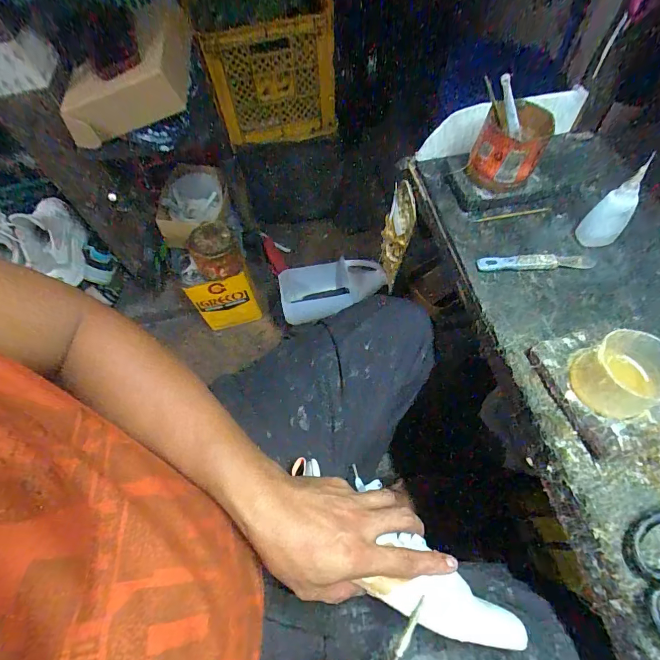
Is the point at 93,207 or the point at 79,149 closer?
the point at 79,149

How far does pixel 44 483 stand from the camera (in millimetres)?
205

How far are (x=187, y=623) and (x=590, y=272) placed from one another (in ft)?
1.66

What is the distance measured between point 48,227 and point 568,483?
3.736ft

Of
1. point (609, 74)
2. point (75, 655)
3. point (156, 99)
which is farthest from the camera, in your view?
point (156, 99)

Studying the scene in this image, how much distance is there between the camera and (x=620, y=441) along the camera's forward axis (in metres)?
0.33

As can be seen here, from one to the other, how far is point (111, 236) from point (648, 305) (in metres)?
1.07

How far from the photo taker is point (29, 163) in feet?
2.53

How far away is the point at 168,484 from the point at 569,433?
0.35m

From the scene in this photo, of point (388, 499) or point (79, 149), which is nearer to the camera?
point (388, 499)

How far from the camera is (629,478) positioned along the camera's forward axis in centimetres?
32.5

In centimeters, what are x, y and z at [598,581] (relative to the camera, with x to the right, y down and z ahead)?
(22.2, 20.8, 31.2)

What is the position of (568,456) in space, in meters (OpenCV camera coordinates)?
(0.214, 0.114, 0.340)

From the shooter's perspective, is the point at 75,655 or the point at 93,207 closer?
the point at 75,655

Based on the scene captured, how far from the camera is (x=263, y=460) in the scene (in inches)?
12.85

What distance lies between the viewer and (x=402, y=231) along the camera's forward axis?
1.984ft

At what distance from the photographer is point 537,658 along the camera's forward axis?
0.34m

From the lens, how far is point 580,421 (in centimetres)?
34.2

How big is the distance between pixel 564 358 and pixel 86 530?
0.41m

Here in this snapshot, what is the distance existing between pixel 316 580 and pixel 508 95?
0.47 m

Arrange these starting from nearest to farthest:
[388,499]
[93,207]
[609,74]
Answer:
1. [388,499]
2. [609,74]
3. [93,207]

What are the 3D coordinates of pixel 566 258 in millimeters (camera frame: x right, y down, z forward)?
(279, -84, 446)

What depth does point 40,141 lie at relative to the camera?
738mm
